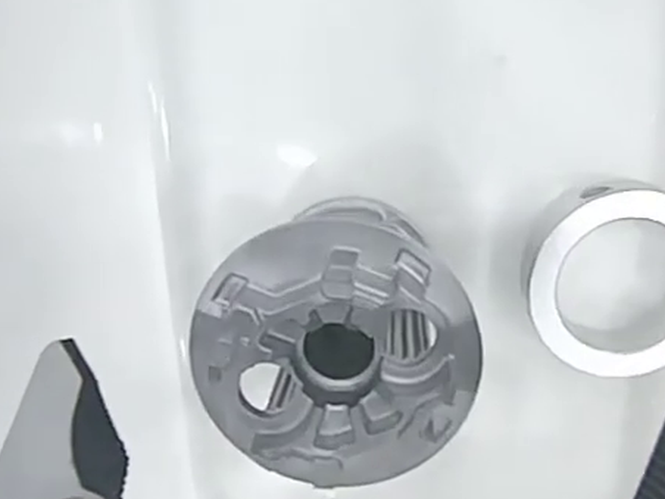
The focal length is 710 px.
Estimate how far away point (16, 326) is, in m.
0.20
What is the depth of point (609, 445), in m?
0.21
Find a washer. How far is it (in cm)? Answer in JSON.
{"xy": [662, 331], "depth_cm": 20.1}
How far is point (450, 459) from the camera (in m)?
0.22
